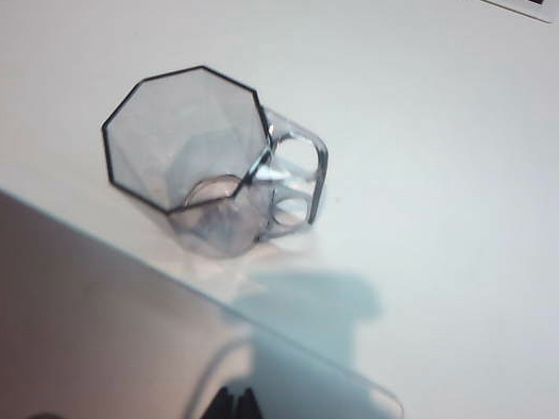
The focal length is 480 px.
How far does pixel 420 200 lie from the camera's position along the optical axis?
313 mm

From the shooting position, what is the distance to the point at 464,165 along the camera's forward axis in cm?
31.9

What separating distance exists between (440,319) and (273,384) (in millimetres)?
106

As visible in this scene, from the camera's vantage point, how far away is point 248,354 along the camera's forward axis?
0.874 ft

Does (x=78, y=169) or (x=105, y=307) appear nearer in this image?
(x=105, y=307)

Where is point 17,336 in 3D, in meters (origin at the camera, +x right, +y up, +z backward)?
(-0.151, -0.073, -0.280)

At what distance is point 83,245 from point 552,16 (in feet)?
1.188

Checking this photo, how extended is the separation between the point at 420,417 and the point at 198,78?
22.0cm

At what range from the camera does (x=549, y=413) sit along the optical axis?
0.865 feet

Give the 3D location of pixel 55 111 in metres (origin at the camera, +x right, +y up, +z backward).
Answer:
(-0.164, 0.072, -0.358)

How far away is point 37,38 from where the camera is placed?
384mm

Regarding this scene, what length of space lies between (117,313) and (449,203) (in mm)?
215

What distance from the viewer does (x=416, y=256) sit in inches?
11.81

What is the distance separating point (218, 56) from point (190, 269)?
163mm

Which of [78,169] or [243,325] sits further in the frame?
[78,169]

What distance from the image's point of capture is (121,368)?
0.269m

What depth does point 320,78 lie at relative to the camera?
1.152 ft

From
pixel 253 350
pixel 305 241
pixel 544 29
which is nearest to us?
pixel 253 350

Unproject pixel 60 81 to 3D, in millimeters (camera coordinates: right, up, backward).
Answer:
(-164, 96, -367)

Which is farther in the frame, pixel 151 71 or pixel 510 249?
pixel 151 71

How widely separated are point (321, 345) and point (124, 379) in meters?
0.113

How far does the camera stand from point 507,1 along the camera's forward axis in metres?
0.362

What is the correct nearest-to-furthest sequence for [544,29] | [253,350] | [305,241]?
1. [253,350]
2. [305,241]
3. [544,29]
